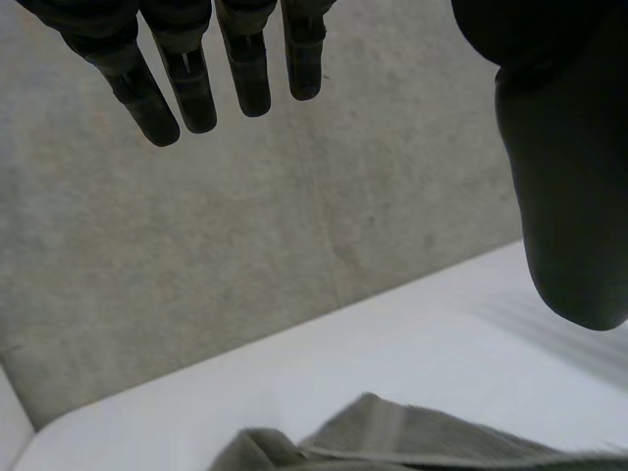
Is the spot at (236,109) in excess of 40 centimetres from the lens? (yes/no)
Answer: Yes.
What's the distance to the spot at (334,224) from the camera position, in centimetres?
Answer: Around 72.4 centimetres.
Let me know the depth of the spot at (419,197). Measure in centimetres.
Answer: Around 76.6 centimetres.
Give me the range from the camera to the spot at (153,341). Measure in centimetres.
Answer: Around 66.3 centimetres.
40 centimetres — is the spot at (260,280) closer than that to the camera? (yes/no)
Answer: No.
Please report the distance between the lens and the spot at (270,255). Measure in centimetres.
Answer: Around 69.8 centimetres.
